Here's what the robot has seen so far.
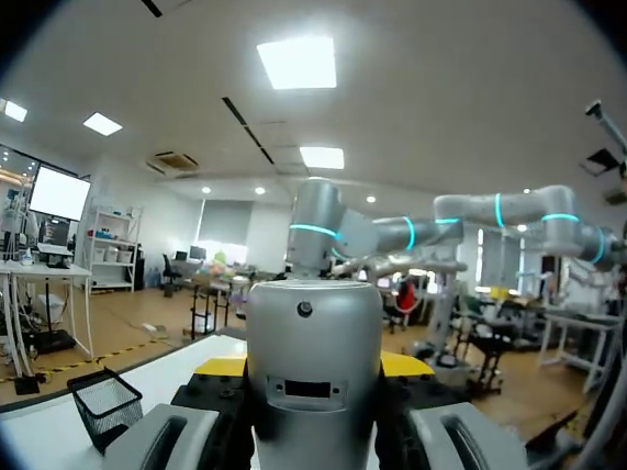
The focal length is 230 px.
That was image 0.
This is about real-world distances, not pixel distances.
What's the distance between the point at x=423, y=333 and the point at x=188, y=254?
5.89 meters

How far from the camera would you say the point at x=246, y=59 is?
1.55 meters

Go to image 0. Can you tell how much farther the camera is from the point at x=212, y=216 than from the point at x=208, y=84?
3.76 meters

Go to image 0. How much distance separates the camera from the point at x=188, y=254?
5.59 meters

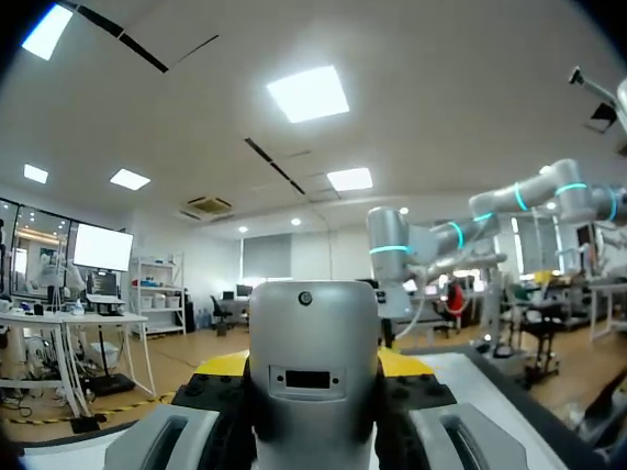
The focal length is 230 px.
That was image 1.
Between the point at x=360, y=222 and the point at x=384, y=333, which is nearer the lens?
The point at x=384, y=333

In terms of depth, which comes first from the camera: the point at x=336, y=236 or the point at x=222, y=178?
The point at x=222, y=178

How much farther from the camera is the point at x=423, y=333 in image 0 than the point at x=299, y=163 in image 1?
0.68 meters

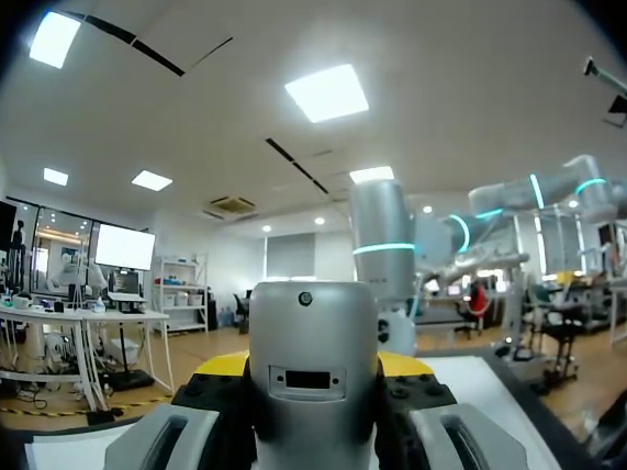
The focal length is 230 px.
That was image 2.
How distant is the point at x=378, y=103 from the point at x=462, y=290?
4.35 meters

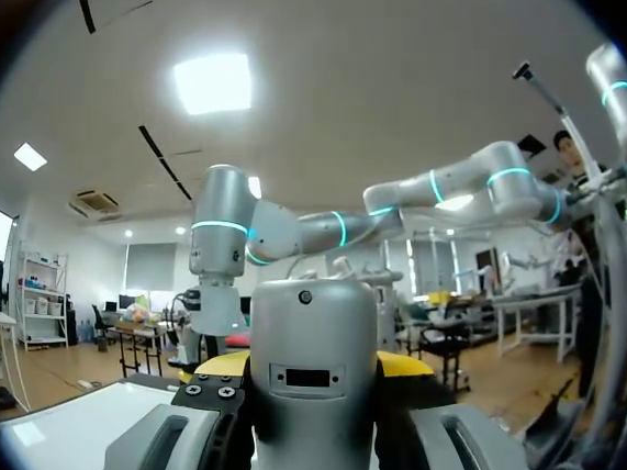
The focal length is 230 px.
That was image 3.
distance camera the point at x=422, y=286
4.85 meters

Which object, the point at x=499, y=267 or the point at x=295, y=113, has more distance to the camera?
The point at x=499, y=267

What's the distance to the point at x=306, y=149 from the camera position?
2.59 meters

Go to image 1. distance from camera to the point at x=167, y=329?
3.69 meters

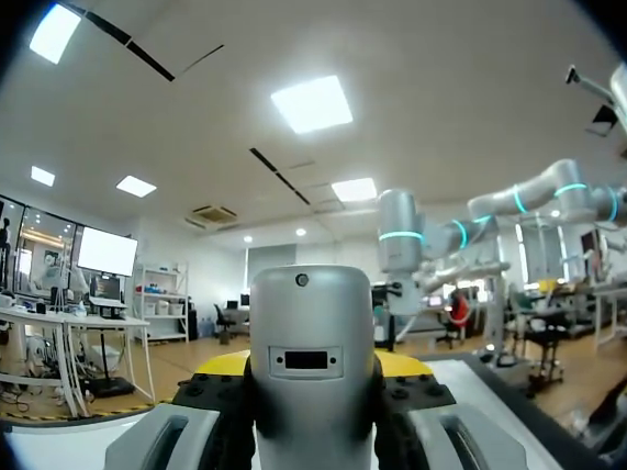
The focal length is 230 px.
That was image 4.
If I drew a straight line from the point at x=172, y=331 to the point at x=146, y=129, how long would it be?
4.08 meters

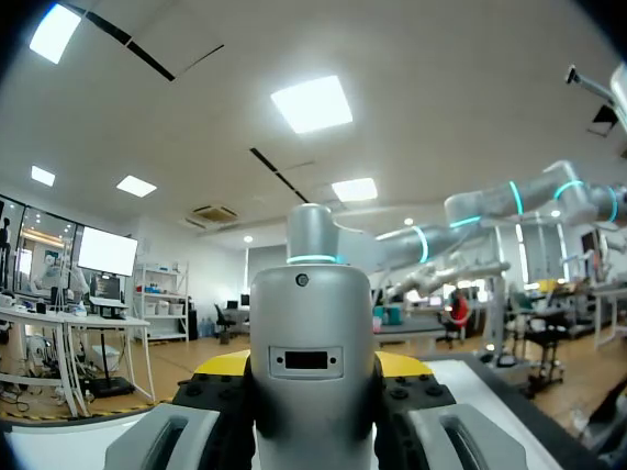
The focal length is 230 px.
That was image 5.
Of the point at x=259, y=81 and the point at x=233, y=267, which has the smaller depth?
The point at x=259, y=81

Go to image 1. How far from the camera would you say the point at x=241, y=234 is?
5.81 meters

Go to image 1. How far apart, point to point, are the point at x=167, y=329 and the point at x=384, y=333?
4.68 meters

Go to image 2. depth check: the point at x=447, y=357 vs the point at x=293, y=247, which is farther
The point at x=293, y=247

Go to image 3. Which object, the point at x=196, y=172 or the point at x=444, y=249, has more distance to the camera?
The point at x=444, y=249

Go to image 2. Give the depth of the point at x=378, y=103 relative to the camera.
1.95 meters

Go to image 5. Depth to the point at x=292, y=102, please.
1.81 meters

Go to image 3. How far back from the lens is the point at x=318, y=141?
2.45 meters

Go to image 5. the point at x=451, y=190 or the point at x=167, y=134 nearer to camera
The point at x=167, y=134

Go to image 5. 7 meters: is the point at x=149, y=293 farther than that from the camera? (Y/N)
N

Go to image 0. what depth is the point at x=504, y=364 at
1.93 meters

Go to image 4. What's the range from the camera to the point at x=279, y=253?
5.98 meters

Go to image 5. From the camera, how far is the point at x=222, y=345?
4.12 meters

